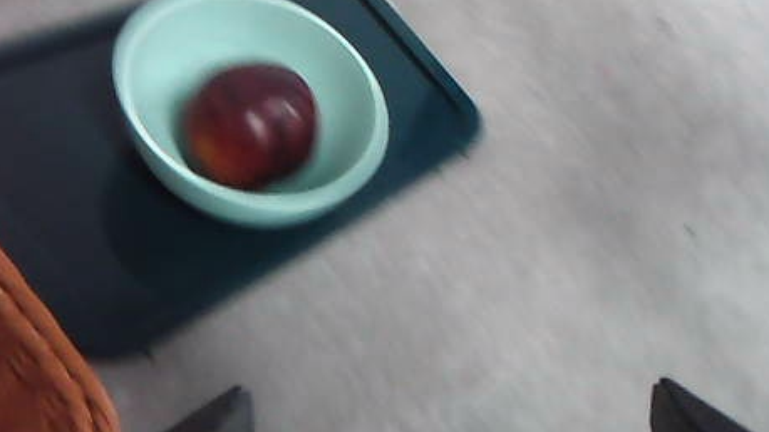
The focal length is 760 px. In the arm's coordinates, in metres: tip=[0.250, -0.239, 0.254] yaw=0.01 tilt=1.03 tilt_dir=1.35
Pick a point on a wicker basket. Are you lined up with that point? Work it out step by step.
Wicker basket: at (12, 422)
Where the gripper would land if it went straight down: below the picture
Gap right in the picture: about -0.096 m
Gap up in the picture: about 0.054 m
Picture right, in the arm's axes = (cos(yaw), sin(yaw)) = (cos(0.01), sin(0.01)) = (1.000, 0.010)
Picture up, in the arm's axes = (-sin(yaw), cos(yaw)) = (-0.010, 1.000)
Move = gap right * picture right + gap up * picture up = -0.096 * (1.000, 0.010) + 0.054 * (-0.010, 1.000) = (-0.097, 0.053) m
New position = tip + move = (0.250, -0.239) + (-0.097, 0.053) = (0.153, -0.186) m
Distance to move = sqrt((-0.097)^2 + 0.053^2) = 0.111 m
Lined up (within 0.02 m)? 0.111 >= 0.02, so no
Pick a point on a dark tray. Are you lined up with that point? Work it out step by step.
Dark tray: at (19, 119)
Where the gripper would land if it went straight down: below the picture
Gap right in the picture: about -0.140 m
Gap up in the picture: about 0.203 m
Picture right, in the arm's axes = (cos(yaw), sin(yaw)) = (cos(0.01), sin(0.01)) = (1.000, 0.010)
Picture up, in the arm's axes = (-sin(yaw), cos(yaw)) = (-0.010, 1.000)
Move = gap right * picture right + gap up * picture up = -0.140 * (1.000, 0.010) + 0.203 * (-0.010, 1.000) = (-0.142, 0.202) m
New position = tip + move = (0.250, -0.239) + (-0.142, 0.202) = (0.108, -0.037) m
Distance to move = sqrt((-0.142)^2 + 0.202^2) = 0.247 m
Lined up (within 0.02 m)? 0.247 >= 0.02, so no
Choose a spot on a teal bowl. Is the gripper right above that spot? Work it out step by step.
Teal bowl: at (198, 29)
Where the gripper would land if it went straight down: below the picture
Gap right in the picture: about -0.072 m
Gap up in the picture: about 0.254 m
Picture right, in the arm's axes = (cos(yaw), sin(yaw)) = (cos(0.01), sin(0.01)) = (1.000, 0.010)
Picture up, in the arm's axes = (-sin(yaw), cos(yaw)) = (-0.010, 1.000)
Move = gap right * picture right + gap up * picture up = -0.072 * (1.000, 0.010) + 0.254 * (-0.010, 1.000) = (-0.075, 0.253) m
New position = tip + move = (0.250, -0.239) + (-0.075, 0.253) = (0.175, 0.014) m
Distance to move = sqrt((-0.075)^2 + 0.253^2) = 0.264 m
Lined up (within 0.02 m)? 0.264 >= 0.02, so no
